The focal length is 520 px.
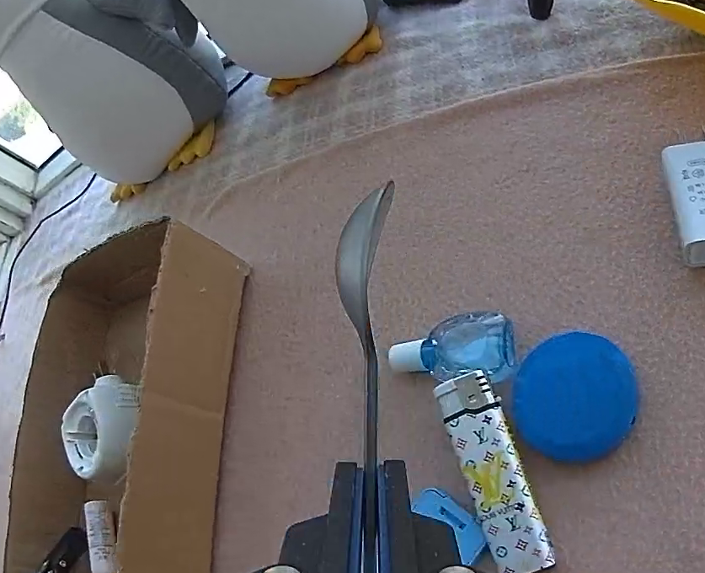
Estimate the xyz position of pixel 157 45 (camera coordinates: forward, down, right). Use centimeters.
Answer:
(37.3, -20.0, -15.9)

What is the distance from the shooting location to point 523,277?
220 mm

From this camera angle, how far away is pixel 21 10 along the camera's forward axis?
0.307 meters

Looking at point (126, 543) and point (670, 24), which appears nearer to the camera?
point (126, 543)

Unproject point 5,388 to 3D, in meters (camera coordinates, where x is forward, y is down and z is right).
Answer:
(0.517, 0.110, -0.420)

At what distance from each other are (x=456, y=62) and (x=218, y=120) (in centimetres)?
23.2

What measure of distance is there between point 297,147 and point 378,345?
0.566ft

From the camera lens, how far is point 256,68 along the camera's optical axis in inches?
14.71

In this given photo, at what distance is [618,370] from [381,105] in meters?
0.228

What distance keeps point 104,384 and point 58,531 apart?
0.437 feet

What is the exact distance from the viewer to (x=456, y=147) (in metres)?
0.272

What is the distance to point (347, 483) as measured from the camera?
10.7cm

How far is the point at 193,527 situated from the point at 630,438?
0.212m

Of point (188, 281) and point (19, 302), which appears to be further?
point (19, 302)

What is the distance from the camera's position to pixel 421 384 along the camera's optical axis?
227 mm

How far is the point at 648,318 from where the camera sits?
0.182 m

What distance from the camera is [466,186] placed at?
0.848 feet

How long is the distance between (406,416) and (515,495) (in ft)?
0.217

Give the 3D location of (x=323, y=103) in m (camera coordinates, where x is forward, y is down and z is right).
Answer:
(0.361, -0.133, -0.021)

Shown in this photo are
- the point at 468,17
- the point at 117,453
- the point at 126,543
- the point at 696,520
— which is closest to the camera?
the point at 696,520

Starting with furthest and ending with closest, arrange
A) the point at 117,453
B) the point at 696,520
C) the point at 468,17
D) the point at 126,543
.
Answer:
the point at 468,17
the point at 117,453
the point at 126,543
the point at 696,520

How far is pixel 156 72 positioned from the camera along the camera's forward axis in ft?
1.237

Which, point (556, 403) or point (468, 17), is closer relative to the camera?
point (556, 403)
